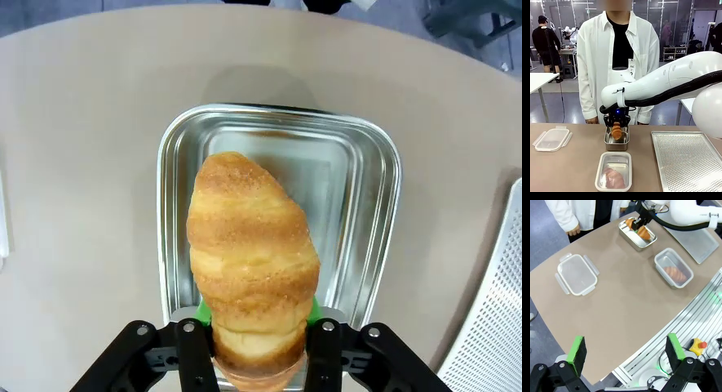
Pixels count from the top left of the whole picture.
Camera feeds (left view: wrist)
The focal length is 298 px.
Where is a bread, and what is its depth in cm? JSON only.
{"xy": [254, 261], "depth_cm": 9.8}
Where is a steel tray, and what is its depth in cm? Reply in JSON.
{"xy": [376, 213], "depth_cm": 16.2}
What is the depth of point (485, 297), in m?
0.22
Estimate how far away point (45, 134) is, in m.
0.20
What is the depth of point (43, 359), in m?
0.29
